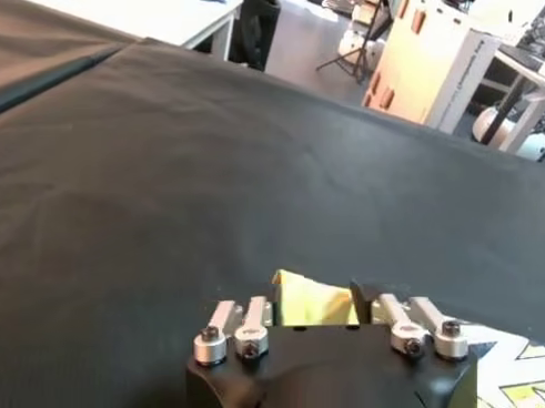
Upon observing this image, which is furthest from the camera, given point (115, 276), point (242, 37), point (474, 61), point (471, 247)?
point (242, 37)

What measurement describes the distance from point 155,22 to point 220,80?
0.217 m

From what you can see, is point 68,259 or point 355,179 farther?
point 355,179

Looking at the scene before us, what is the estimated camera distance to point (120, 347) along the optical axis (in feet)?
0.628

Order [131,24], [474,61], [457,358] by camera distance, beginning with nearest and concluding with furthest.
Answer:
[457,358] < [131,24] < [474,61]

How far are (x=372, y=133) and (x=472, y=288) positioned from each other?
242 millimetres

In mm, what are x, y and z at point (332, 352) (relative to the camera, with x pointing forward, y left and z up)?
(152, -26, -63)

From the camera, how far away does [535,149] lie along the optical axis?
96.76 inches

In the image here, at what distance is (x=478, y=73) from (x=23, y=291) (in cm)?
121.5

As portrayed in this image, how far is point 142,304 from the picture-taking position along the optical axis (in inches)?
8.37

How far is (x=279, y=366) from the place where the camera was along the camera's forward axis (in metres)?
0.146

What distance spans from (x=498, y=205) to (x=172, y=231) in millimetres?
360

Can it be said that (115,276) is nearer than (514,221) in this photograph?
Yes

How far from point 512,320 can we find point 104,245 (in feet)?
0.984

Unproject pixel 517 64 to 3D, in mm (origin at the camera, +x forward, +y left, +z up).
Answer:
(1254, -900, 511)

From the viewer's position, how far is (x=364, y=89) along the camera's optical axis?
314.2 cm

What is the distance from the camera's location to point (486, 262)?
0.315 meters

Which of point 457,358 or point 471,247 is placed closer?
point 457,358

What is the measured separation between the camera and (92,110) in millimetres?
352

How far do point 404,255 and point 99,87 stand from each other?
0.341 metres

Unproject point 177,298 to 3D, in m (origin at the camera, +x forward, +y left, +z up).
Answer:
(0.220, 0.056, -0.056)

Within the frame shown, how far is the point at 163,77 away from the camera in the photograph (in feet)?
1.450

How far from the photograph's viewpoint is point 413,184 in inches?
15.36
